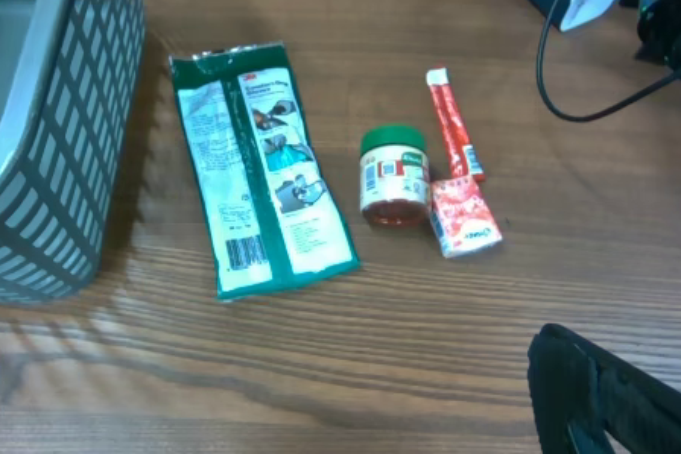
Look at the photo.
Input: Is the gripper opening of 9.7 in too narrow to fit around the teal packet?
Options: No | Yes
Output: No
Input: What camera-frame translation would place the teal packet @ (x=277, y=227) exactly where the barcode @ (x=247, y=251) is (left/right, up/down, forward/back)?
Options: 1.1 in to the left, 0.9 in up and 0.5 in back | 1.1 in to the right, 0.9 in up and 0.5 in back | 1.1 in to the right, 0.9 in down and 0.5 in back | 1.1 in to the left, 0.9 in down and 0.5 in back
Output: 1.1 in to the left, 0.9 in down and 0.5 in back
